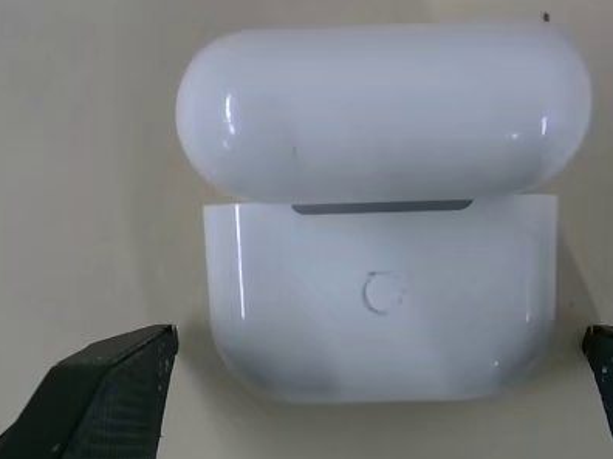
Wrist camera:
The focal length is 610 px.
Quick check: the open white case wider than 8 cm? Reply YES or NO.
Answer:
NO.
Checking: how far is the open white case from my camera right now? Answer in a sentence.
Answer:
The depth of the open white case is 8.7 cm.
